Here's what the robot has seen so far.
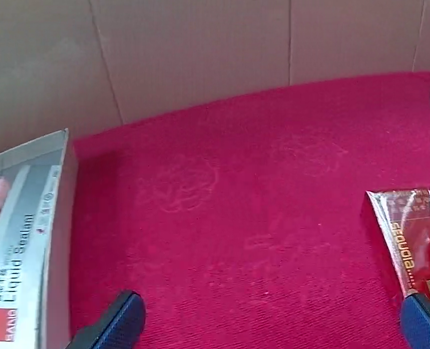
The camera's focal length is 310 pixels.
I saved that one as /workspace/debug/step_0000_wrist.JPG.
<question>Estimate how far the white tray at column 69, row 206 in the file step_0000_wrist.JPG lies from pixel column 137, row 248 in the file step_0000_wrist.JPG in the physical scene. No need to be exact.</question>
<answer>77mm</answer>
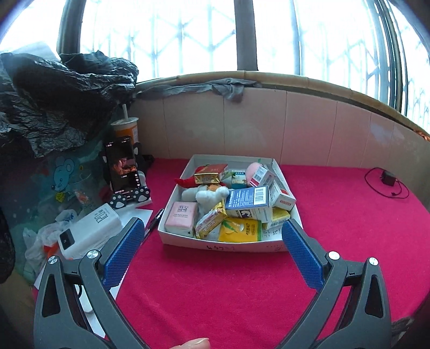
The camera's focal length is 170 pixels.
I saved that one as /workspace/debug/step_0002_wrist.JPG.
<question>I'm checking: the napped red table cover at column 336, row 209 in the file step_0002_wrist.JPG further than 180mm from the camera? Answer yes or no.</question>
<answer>yes</answer>
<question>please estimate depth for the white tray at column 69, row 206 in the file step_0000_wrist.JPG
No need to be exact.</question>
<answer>234mm</answer>
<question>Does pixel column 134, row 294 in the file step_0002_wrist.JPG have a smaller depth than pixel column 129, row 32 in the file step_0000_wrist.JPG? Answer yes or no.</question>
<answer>yes</answer>
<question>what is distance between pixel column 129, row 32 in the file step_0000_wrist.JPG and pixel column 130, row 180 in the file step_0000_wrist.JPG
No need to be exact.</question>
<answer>147mm</answer>
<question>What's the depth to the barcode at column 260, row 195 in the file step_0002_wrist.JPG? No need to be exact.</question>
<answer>282mm</answer>
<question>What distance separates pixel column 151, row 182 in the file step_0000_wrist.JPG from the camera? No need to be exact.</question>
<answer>254mm</answer>
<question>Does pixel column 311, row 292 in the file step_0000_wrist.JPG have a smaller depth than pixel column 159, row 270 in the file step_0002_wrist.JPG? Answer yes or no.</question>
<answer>yes</answer>
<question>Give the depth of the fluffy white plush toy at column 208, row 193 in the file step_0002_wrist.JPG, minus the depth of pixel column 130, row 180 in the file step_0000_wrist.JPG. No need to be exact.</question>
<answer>55mm</answer>
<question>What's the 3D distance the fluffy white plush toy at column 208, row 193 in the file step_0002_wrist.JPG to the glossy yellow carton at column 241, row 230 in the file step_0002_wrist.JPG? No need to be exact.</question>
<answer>92mm</answer>
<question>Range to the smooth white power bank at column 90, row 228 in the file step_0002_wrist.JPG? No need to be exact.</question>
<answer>240mm</answer>
